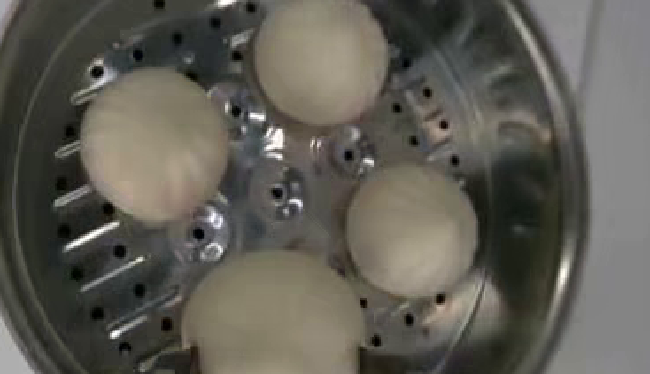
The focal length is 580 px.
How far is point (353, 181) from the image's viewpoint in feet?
1.121

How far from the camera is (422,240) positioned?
0.307m

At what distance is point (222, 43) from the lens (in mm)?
329

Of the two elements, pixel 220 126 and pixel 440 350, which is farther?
pixel 440 350

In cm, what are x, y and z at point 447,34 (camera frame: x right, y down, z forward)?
(6.9, -8.8, 35.3)

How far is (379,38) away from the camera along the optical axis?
1.054ft

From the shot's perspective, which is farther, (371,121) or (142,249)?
(371,121)

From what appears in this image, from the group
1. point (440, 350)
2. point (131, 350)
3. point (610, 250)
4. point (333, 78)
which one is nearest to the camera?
point (131, 350)

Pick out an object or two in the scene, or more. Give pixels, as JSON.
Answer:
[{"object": "held bun", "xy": [270, 335]}]

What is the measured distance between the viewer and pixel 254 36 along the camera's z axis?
0.336 meters

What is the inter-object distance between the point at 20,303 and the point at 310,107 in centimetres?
17.7

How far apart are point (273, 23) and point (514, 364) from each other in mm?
213

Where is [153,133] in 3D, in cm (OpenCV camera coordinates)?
(-7.9, -2.4, 25.9)

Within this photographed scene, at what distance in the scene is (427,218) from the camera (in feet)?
1.008

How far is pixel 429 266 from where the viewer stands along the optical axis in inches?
12.19

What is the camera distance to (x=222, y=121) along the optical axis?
288 mm

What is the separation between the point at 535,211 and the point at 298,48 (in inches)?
6.05

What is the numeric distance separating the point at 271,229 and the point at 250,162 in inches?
1.54
